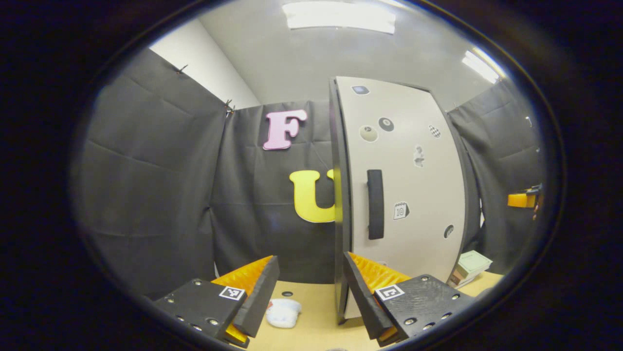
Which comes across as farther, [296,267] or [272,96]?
[272,96]

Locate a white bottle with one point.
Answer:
(284, 312)

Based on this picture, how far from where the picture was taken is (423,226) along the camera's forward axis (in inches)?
10.72

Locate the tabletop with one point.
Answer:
(316, 321)

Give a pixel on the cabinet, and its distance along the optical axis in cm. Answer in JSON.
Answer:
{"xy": [404, 195], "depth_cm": 29.4}

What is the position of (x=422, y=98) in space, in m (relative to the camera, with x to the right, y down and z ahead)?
(0.381, -0.306, 0.359)

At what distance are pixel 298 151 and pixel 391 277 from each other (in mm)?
946

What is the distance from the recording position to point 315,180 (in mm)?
888

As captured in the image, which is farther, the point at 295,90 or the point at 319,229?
the point at 295,90

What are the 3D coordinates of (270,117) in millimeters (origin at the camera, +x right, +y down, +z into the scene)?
(-303, -529, 1094)

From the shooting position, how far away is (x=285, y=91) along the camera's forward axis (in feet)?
8.73

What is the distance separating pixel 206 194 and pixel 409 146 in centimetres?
110.3

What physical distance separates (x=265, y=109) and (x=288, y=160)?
59.2 cm

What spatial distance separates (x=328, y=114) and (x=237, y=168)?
2.561ft

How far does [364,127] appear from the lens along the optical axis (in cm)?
33.9

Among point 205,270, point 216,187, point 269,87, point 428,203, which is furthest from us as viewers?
point 269,87

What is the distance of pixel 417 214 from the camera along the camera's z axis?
0.921 ft

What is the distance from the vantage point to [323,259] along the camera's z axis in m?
0.77

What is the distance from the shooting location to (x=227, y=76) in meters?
1.73

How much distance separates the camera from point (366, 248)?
27.6 cm
